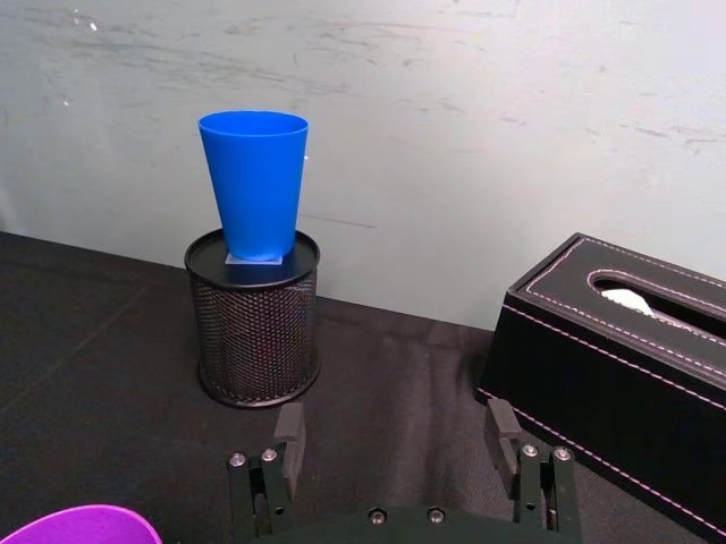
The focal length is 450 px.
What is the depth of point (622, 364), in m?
0.238
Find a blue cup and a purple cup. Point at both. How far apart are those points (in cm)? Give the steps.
Blue cup: pixel (253, 147), depth ≈ 23.6 cm
Purple cup: pixel (94, 524), depth ≈ 18.0 cm
Offset in the image plane ≈ 17.7 cm
Depth offset = 23.6 - 18.0 = 5.6 cm
Straight-line distance = √(offset in the image plane² + depth offset²) = √(17.7² + 5.6²) = 18.6 cm
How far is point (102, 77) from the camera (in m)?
0.664
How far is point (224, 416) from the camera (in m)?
0.293
